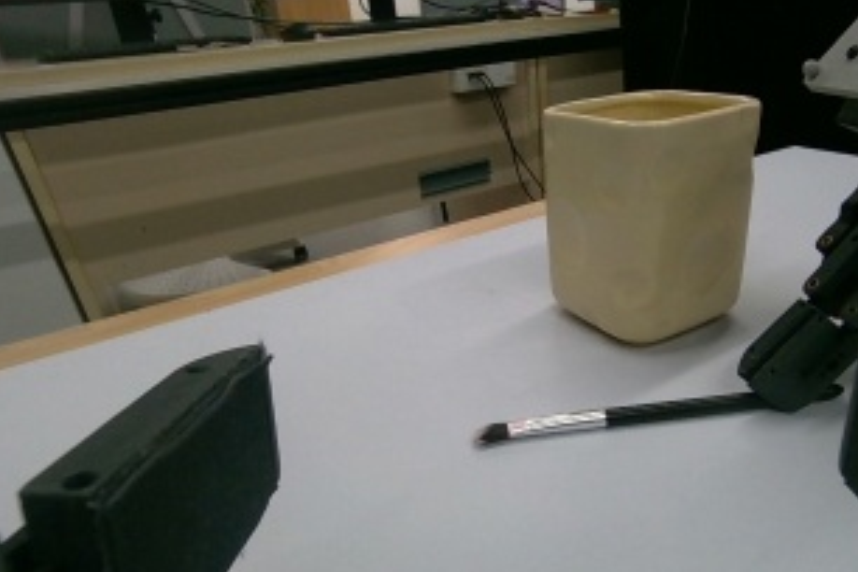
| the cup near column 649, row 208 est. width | 9.6 centimeters |
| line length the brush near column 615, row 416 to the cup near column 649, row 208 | 9.1 centimeters |
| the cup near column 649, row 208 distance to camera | 26.5 centimeters |
